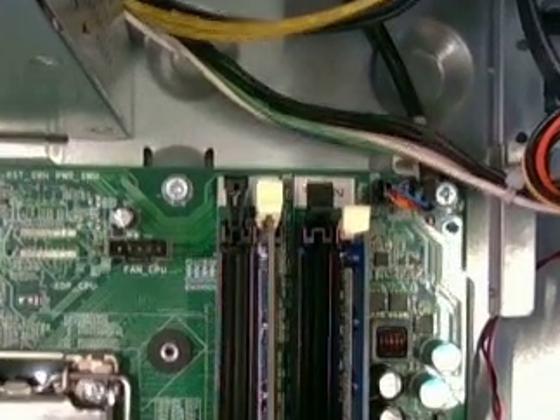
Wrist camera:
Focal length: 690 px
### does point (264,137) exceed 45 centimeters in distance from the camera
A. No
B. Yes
A.

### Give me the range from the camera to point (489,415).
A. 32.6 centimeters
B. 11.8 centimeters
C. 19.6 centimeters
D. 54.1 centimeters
C.

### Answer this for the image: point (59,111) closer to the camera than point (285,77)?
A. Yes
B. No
A.

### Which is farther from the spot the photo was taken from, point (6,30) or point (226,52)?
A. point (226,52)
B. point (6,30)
A.

